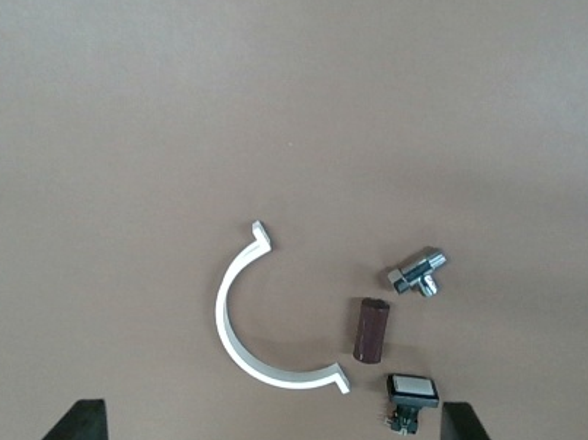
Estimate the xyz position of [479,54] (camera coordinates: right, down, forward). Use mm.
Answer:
(174, -156, 525)

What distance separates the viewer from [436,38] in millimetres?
523

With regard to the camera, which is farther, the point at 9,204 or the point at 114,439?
the point at 114,439

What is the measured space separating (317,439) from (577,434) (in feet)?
0.949

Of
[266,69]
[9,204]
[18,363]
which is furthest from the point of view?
[18,363]

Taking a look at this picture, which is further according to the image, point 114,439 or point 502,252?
point 114,439

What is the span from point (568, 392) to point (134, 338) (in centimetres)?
47.0

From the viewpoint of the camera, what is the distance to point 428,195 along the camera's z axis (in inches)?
21.93

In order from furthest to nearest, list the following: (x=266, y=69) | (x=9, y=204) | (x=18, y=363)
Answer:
(x=18, y=363), (x=9, y=204), (x=266, y=69)

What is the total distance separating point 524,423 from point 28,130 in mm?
601

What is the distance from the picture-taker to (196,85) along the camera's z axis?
1.762ft

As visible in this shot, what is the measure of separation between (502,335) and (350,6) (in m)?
0.368

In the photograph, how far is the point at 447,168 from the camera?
1.807ft

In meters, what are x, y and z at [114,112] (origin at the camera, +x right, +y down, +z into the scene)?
(-0.171, -0.102, 0.544)

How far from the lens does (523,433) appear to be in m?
0.616

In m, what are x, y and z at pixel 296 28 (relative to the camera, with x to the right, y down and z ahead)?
(0.003, -0.178, 0.523)

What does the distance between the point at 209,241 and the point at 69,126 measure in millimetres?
174

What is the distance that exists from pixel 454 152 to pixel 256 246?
214mm

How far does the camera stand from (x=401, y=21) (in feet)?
1.705

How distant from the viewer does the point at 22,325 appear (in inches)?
23.47

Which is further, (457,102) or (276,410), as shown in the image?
(276,410)

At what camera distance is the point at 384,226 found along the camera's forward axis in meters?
0.565

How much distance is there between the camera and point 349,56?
528 mm
